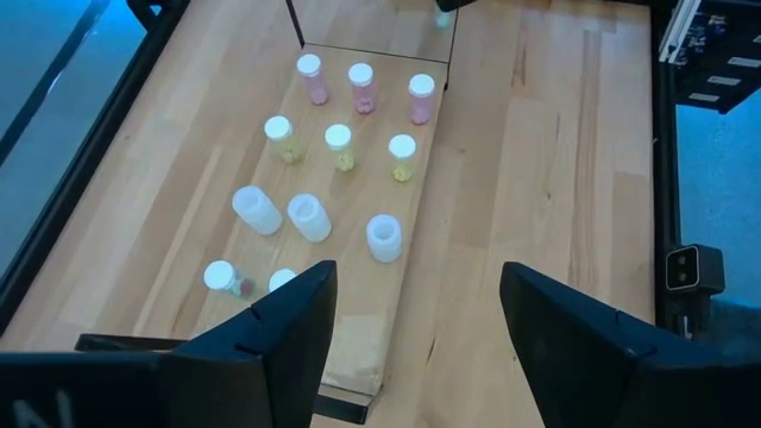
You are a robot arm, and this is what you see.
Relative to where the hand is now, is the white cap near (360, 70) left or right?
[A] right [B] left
[B]
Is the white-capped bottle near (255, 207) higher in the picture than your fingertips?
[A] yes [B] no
[A]
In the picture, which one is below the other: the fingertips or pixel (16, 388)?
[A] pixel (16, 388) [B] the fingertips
[A]
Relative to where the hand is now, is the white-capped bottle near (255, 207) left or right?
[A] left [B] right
[A]
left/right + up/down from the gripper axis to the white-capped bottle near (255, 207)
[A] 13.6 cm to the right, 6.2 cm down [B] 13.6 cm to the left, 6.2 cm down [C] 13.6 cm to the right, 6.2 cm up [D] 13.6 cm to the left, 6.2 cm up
[B]
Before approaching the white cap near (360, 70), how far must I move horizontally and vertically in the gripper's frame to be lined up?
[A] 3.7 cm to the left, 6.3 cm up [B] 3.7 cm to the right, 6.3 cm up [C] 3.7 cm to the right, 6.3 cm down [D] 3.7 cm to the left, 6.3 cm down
[A]
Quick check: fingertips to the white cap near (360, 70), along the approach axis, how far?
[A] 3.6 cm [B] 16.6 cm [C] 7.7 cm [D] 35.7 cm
[D]
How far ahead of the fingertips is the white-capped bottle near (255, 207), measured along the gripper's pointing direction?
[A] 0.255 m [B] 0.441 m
[A]
